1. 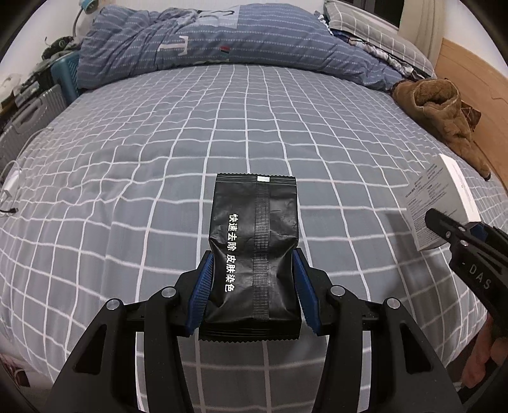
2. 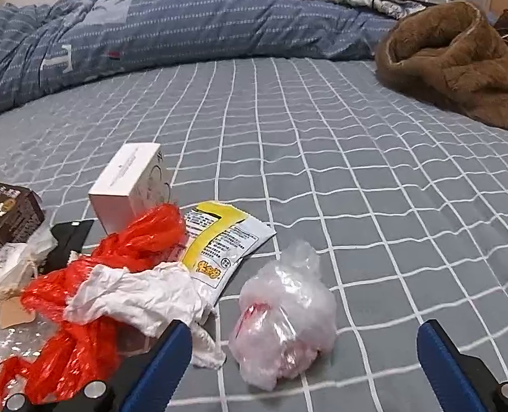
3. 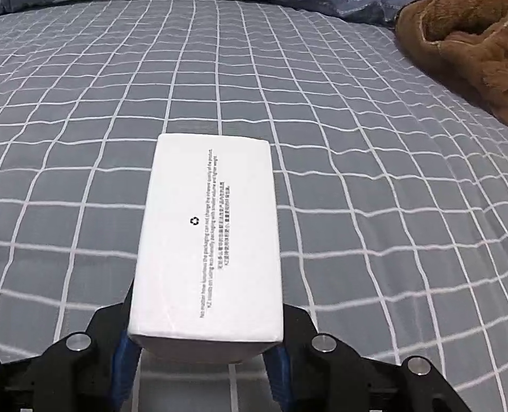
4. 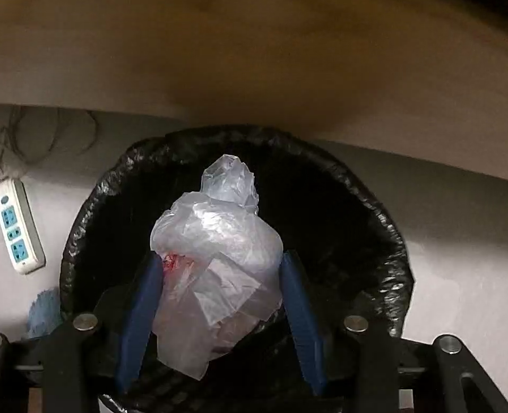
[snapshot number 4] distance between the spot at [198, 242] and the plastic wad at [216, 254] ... 0.8 centimeters
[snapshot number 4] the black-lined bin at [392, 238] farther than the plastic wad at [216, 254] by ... 10.8 centimeters
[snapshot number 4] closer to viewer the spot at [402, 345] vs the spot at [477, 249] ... the spot at [402, 345]
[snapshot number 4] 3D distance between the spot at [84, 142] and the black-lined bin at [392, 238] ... 48.8 centimeters
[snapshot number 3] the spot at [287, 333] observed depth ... 8.5 centimeters
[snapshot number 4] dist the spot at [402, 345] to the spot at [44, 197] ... 57.2 centimeters
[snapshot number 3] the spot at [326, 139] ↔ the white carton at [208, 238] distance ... 23.8 centimeters
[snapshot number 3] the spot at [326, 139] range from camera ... 30.1 centimeters
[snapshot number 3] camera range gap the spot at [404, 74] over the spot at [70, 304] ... 32.0 centimeters
